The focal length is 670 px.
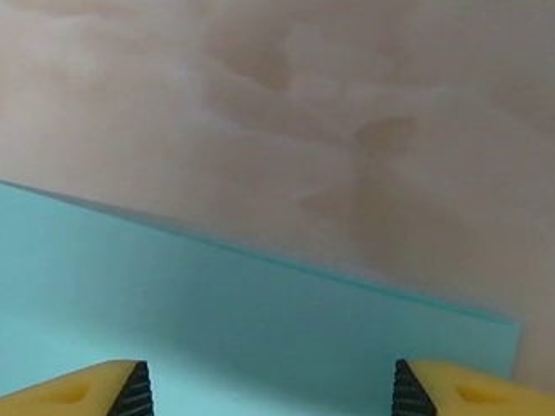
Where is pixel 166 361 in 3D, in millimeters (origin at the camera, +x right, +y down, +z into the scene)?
(-18, 25, 111)

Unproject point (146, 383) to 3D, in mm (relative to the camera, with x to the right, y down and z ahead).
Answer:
(-18, 24, 95)

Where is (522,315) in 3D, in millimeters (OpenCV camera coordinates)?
(34, 15, 94)

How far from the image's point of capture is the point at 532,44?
3.36 inches

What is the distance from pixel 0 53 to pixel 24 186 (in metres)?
0.023

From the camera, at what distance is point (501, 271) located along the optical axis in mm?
94

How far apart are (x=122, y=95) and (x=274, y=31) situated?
0.088 ft

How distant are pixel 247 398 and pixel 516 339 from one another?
42 millimetres

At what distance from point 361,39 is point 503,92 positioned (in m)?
0.020

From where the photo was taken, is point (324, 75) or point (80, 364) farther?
point (80, 364)

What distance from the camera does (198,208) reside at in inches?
4.09

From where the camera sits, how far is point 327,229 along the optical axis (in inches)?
3.90

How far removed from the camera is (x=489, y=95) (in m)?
0.088

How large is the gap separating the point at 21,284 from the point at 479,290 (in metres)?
0.076

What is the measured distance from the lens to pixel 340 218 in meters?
0.098

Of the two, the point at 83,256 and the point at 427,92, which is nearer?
the point at 427,92

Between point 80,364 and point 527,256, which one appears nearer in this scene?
point 527,256

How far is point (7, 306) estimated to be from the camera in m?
0.118

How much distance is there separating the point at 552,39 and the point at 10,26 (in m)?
0.082

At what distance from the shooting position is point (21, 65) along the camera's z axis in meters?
0.107

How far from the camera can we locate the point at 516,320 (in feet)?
0.310
